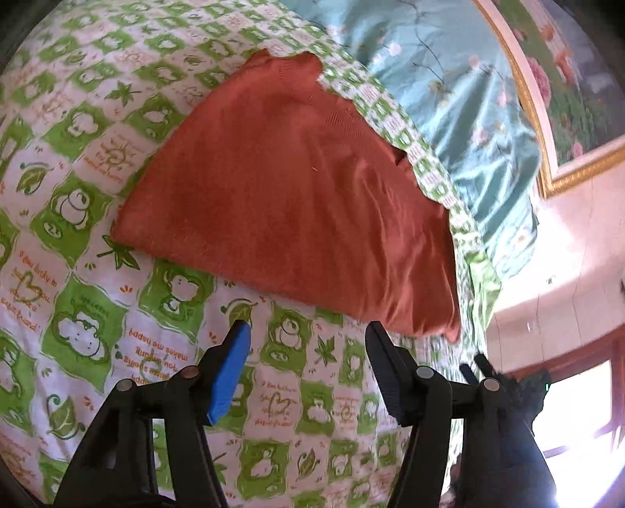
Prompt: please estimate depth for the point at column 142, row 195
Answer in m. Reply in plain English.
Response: Around 0.104 m.

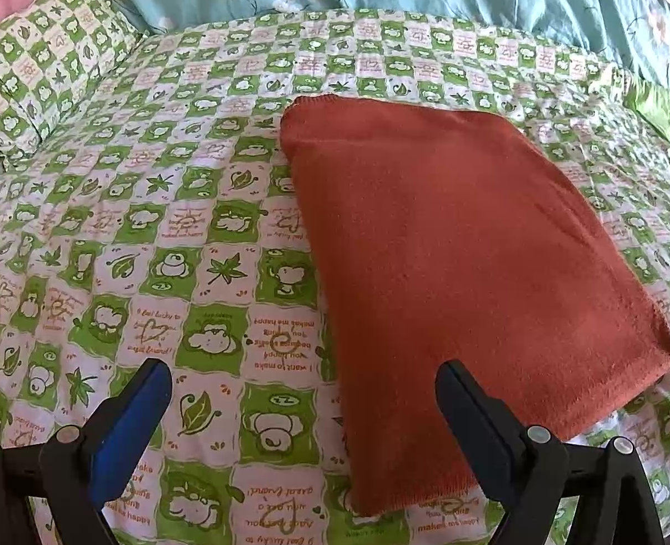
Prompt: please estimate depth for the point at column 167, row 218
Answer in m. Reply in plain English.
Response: Around 0.252 m.

